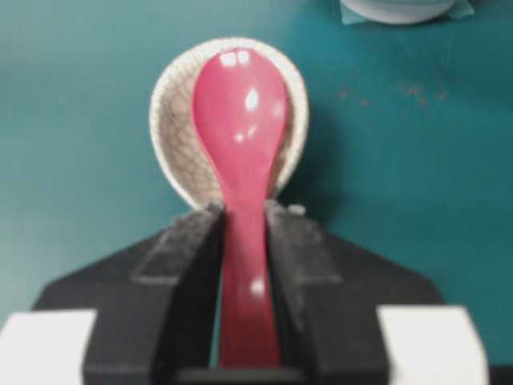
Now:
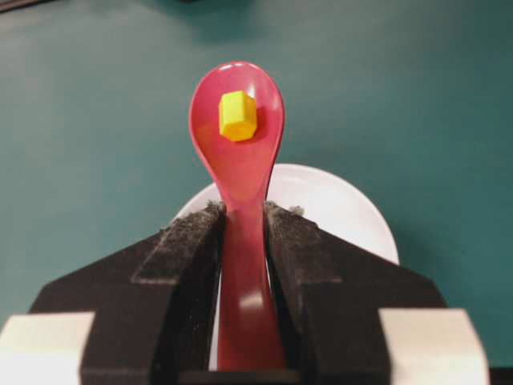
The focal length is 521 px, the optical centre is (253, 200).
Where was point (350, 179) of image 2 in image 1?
out of view
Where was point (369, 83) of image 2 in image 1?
out of view
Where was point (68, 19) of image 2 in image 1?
out of view
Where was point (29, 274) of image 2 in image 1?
out of view
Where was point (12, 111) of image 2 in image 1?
out of view
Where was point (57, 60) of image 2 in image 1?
out of view
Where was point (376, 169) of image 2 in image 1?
out of view
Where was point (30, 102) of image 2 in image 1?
out of view
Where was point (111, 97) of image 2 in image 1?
out of view
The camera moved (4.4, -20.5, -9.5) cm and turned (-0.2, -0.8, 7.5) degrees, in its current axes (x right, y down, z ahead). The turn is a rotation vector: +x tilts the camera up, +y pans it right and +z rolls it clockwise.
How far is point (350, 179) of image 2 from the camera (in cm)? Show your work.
Same point in image 1: out of view, so can't triangulate
Depth by eye ≈ 42.0 cm
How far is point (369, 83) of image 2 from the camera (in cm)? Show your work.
Same point in image 1: out of view, so can't triangulate
Depth by eye ≈ 46.2 cm
